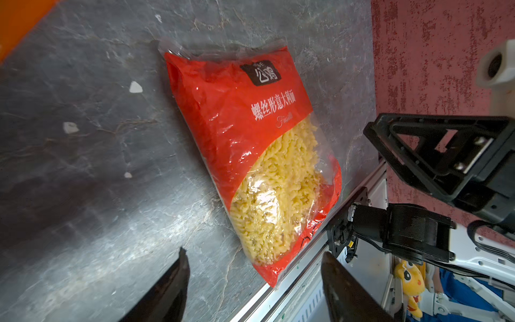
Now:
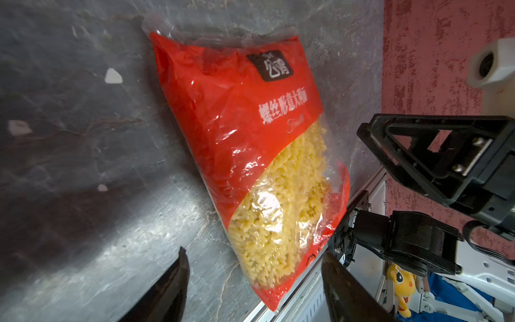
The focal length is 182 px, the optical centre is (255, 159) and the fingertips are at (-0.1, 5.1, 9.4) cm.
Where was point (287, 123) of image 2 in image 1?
[276, 119]
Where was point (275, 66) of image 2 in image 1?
[264, 73]
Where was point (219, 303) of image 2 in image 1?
[224, 283]
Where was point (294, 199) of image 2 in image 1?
[286, 185]
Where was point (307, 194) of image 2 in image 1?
[300, 183]
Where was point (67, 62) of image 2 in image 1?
[103, 78]
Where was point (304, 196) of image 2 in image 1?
[296, 185]
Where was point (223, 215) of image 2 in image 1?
[225, 198]
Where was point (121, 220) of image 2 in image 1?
[142, 202]
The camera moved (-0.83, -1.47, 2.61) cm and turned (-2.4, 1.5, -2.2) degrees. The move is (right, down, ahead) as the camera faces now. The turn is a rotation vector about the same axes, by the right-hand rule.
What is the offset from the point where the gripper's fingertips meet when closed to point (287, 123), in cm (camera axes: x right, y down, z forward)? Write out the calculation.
In image 1: (276, 119)
Lens distortion: small
Corrected for the turn = (276, 119) rotated by (2.4, -1.5, 2.2) degrees = (273, 112)
Disparity in x = 273 - 287 = -14 px
Pixels from centre = 273 - 255 = 18 px
Depth = (focal length * move right - pixels from centre * move ahead) / disparity = (182 * (-0.83) - 18 * 2.61) / (-14) = (-151.06 - 46.98) / (-14) = -198.04 / (-14) = 14.1 cm
Right of the camera = (x - centre x) * depth / focal length = (287 - 255) * 14.1 / 182 = 2.5 cm
Down from the camera = (y - centre y) * depth / focal length = (123 - 159) * 14.1 / 182 = -2.8 cm
Offset = (right, down, depth) - fingertips = (2.5, -2.8, 14.1) - (-0.1, 5.1, 9.4) = (2.6, -7.9, 4.7) cm
Between the fingers? no
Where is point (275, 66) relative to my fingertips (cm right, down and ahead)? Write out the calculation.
In image 1: (264, 73)
Lens distortion: small
Corrected for the turn = (264, 73) rotated by (2.4, -1.5, 2.2) degrees = (263, 64)
Disparity in x = 263 - 275 = -12 px
Pixels from centre = 263 - 255 = 8 px
Depth = (focal length * move right - pixels from centre * move ahead) / disparity = (182 * (-0.83) - 8 * 2.61) / (-12) = (-151.06 - 20.88) / (-12) = -171.94 / (-12) = 14.3 cm
Right of the camera: about 1.5 cm
Down from the camera: about -6.9 cm
Offset = (right, down, depth) - fingertips = (1.5, -6.9, 14.3) - (-0.1, 5.1, 9.4) = (1.6, -12.0, 4.9) cm
Between the fingers? no
